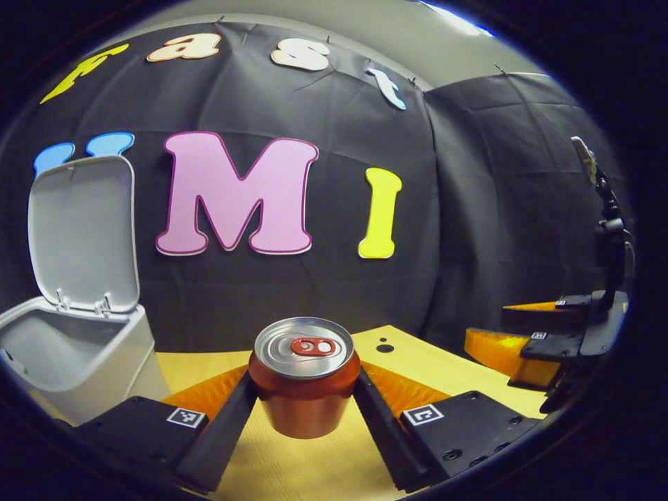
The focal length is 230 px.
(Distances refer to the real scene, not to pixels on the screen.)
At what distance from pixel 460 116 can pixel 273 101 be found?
86.2cm

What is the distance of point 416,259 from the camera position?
775 millimetres

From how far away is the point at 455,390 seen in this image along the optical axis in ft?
1.158

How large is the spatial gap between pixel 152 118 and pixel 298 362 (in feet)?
1.895

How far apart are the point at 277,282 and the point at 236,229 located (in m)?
0.175

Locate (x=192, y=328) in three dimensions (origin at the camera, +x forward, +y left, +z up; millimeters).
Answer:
(430, 340, -219)

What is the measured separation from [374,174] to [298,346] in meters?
0.600

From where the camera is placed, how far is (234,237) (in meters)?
0.446

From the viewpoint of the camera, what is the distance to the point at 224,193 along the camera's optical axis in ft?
1.359

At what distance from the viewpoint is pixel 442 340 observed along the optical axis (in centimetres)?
77.8

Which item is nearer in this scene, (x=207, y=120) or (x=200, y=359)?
(x=207, y=120)

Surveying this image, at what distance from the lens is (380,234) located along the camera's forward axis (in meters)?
0.658

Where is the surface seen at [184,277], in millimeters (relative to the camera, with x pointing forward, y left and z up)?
(403, 324, -68)

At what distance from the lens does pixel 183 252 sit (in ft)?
1.286

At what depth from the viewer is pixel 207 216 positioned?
0.406 metres

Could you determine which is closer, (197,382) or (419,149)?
(197,382)

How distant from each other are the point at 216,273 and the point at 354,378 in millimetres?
433

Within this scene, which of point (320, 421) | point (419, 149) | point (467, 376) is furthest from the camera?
point (419, 149)

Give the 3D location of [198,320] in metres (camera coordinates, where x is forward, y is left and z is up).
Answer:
(0.436, 0.320, -0.192)

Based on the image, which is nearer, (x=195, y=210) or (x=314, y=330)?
(x=314, y=330)

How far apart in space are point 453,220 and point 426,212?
0.462ft

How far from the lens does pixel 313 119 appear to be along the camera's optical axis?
1.586 ft

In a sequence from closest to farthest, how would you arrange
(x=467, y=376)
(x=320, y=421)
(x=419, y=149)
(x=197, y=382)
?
(x=320, y=421) < (x=197, y=382) < (x=467, y=376) < (x=419, y=149)
